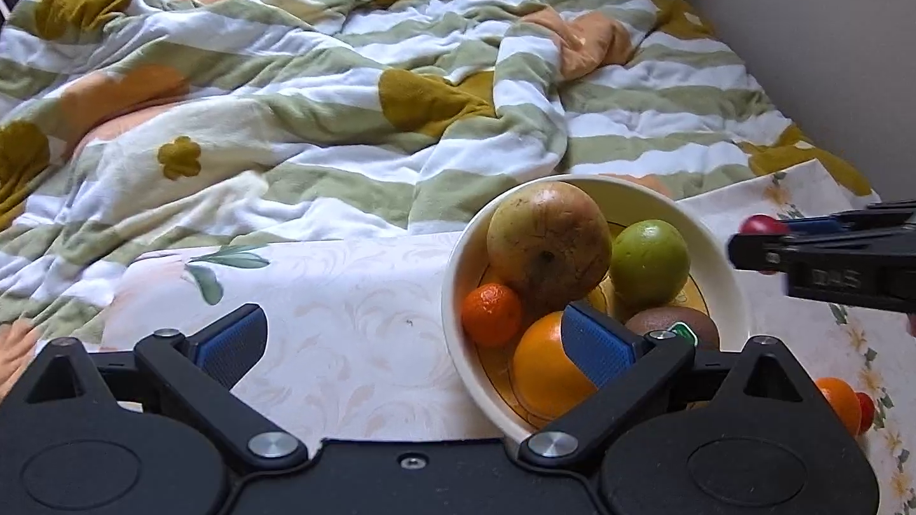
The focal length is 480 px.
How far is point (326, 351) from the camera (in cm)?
26.5
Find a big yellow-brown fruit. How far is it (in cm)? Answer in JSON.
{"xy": [548, 247], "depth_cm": 24.0}
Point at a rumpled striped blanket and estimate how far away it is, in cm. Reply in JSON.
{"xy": [349, 88], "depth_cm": 65.5}
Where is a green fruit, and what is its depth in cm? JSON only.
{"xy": [649, 254], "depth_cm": 24.7}
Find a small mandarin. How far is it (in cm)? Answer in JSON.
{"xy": [491, 315], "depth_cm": 24.2}
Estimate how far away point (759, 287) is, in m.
0.280
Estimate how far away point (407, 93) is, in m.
0.647
